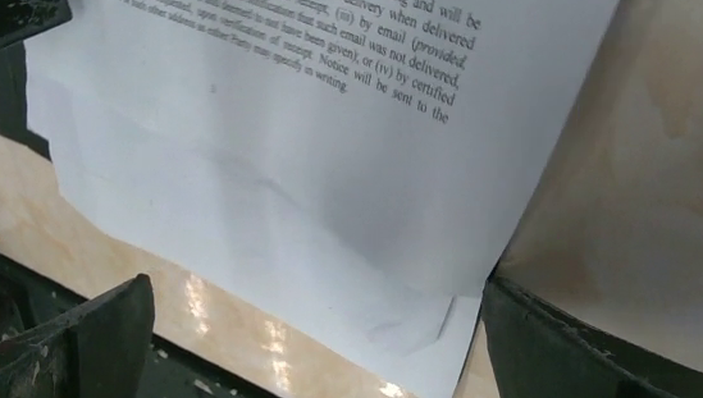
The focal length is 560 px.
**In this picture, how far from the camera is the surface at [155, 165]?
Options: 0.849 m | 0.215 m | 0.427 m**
0.215 m

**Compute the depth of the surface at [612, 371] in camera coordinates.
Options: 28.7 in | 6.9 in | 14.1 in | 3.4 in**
3.4 in

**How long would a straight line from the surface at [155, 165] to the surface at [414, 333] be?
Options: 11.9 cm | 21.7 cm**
11.9 cm

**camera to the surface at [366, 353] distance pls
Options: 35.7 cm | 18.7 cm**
18.7 cm

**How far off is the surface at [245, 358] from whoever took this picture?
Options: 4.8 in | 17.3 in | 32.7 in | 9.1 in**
9.1 in

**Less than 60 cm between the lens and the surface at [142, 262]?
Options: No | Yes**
Yes

